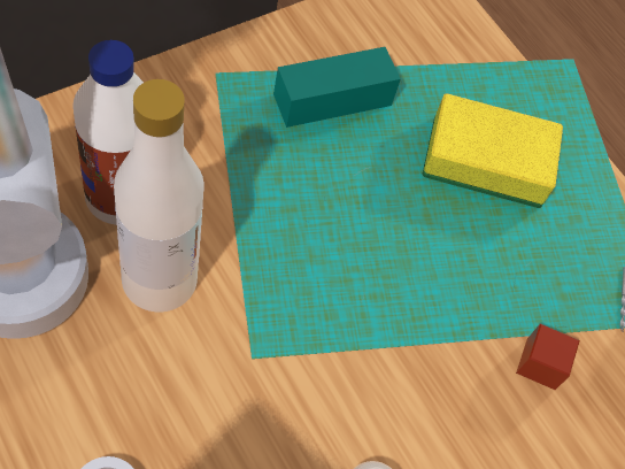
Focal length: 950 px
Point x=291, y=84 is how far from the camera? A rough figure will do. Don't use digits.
Thirty-two inches
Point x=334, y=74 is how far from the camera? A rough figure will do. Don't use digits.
Thirty-three inches
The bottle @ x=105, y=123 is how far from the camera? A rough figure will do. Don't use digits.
Twenty-six inches
